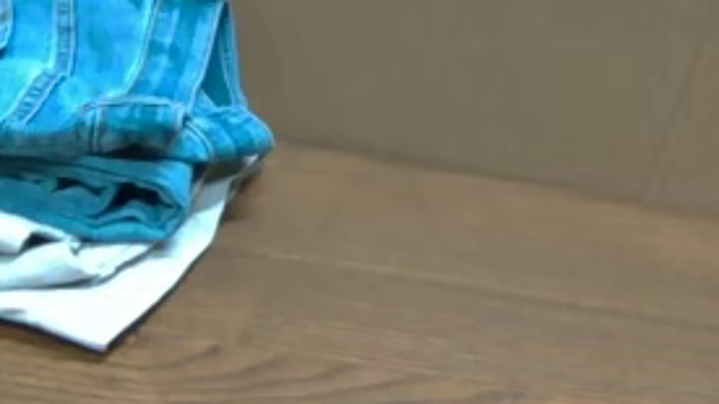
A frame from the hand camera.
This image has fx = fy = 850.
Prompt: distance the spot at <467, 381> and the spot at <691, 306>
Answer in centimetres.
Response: 18.4 centimetres

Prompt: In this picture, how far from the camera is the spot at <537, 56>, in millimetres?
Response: 587 millimetres

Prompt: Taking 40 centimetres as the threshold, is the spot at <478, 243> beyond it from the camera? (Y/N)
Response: Y

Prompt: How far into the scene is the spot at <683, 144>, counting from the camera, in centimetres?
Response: 61.1 centimetres

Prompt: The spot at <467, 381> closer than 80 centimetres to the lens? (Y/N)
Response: Y

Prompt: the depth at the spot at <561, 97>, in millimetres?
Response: 599 millimetres

